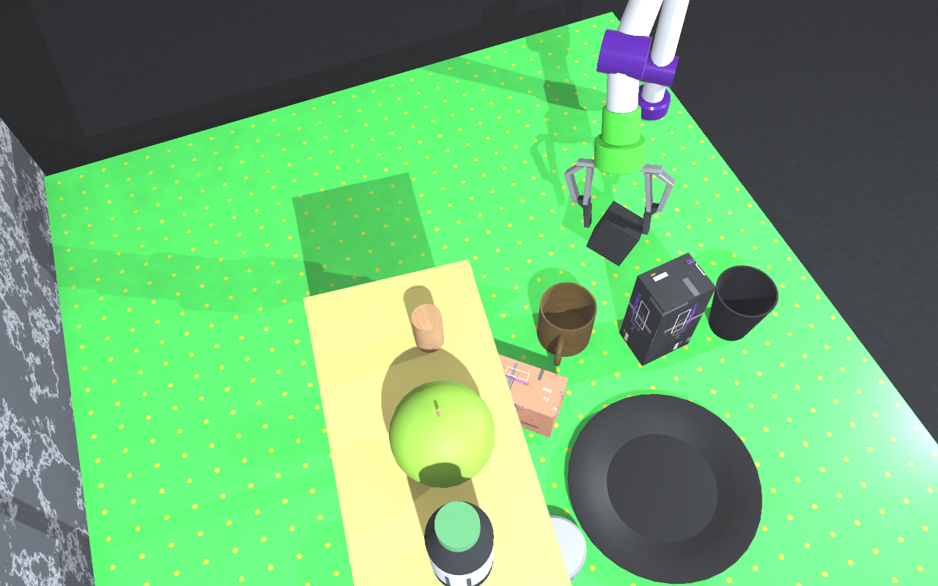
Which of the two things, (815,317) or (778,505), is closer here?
(778,505)

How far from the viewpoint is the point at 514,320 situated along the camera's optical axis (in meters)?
1.208

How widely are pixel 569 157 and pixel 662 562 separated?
0.724 meters

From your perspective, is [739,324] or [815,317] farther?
[815,317]

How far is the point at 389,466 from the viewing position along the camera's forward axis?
0.620 metres

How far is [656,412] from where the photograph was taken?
110.8cm

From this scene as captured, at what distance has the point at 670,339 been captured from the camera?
1.120 meters

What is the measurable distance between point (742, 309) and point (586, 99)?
0.523m

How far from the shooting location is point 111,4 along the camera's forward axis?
8.614 feet

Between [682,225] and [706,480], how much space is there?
1.472 ft

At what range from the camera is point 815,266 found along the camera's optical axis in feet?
6.557

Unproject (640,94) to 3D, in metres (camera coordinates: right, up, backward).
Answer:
(0.324, 0.375, -1.413)

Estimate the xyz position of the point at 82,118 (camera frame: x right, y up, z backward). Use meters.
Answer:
(-1.209, 0.547, -2.344)

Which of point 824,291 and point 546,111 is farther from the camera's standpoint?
point 824,291

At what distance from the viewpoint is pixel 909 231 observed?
2.051 metres

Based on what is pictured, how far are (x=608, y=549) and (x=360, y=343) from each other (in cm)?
52.6

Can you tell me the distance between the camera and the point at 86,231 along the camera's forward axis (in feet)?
4.332
